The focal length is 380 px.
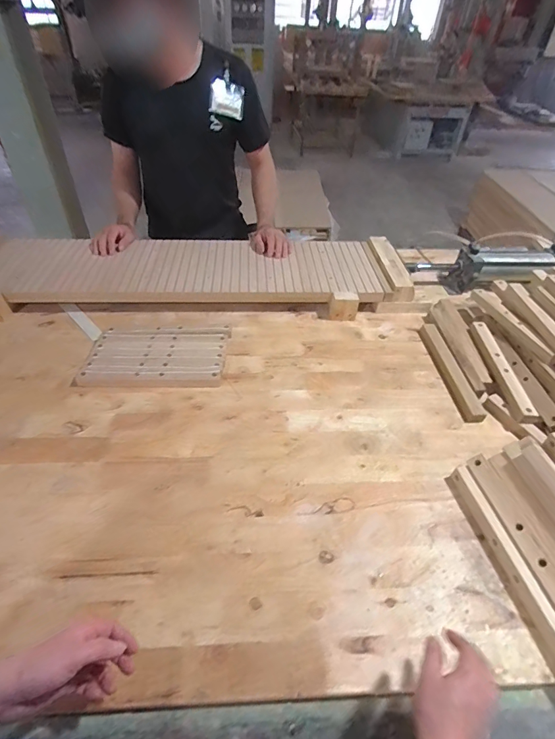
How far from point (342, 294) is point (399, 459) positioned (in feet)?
1.579

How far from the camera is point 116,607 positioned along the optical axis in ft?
1.786

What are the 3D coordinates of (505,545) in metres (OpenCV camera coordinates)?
(0.360, 0.278, 0.617)

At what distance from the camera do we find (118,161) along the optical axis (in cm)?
125.4

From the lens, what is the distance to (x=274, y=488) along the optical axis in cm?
69.4

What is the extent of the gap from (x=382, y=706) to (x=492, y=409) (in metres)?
0.588

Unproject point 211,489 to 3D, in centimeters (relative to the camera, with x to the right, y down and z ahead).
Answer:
(-11.7, 21.3, 68.5)

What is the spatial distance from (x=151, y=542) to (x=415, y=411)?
23.04 inches

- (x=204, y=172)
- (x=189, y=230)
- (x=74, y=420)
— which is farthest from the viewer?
(x=189, y=230)

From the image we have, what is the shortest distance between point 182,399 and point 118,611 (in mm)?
401

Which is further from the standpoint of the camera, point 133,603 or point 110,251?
point 110,251

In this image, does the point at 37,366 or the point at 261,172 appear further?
the point at 261,172

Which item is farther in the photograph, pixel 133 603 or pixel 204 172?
pixel 204 172

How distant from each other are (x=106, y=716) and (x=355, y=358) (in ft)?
2.565

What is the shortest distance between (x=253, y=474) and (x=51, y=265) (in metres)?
0.856

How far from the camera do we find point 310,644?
0.529m

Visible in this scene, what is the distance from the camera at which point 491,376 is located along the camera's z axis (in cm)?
89.0

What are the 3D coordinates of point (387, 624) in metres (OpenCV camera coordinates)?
(0.155, 0.360, 0.550)

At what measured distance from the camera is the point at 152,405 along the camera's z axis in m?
0.813

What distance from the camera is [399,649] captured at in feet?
1.732

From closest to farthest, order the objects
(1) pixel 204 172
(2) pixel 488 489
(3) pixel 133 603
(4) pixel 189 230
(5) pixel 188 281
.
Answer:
(3) pixel 133 603 < (2) pixel 488 489 < (5) pixel 188 281 < (1) pixel 204 172 < (4) pixel 189 230

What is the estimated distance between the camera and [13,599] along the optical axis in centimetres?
54.0

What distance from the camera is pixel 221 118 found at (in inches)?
44.89
